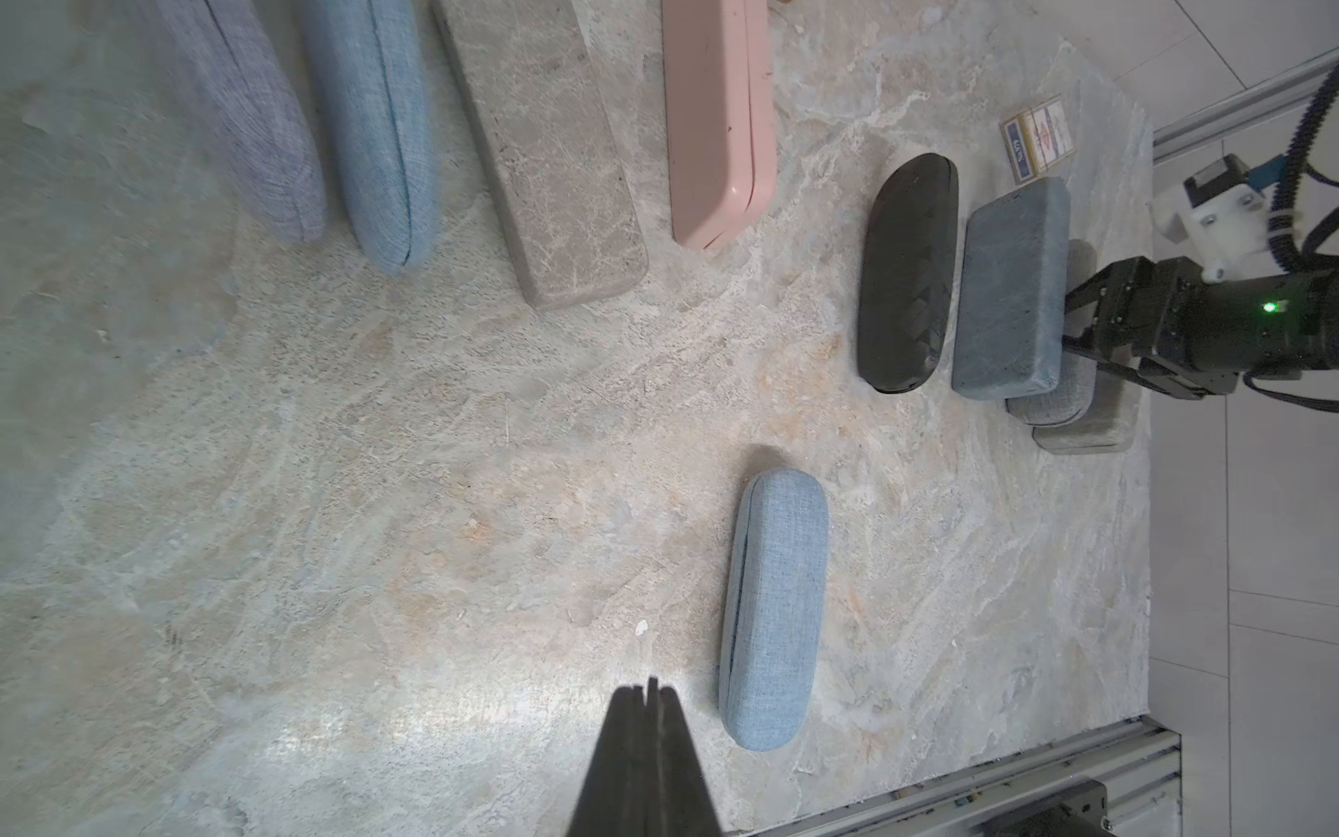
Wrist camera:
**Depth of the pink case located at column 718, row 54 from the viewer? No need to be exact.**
23 cm

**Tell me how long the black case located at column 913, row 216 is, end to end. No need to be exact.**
16 cm

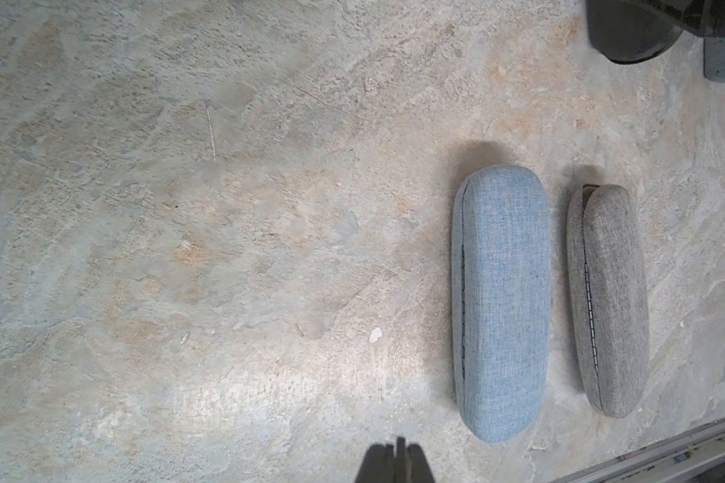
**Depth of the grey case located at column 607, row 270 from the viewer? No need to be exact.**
27 cm

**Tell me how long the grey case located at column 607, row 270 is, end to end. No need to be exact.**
16 cm

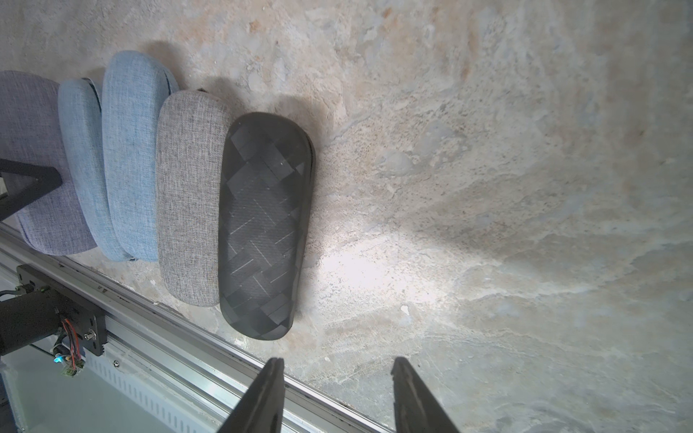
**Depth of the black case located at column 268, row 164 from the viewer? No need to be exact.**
15 cm

